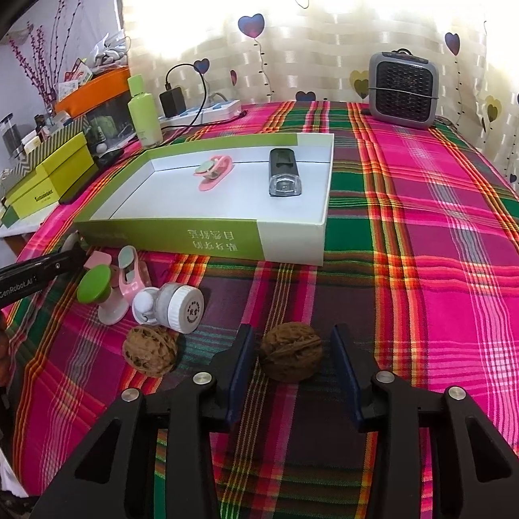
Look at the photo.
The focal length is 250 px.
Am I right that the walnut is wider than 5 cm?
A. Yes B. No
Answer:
B
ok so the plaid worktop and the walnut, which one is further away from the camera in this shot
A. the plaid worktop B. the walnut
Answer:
A
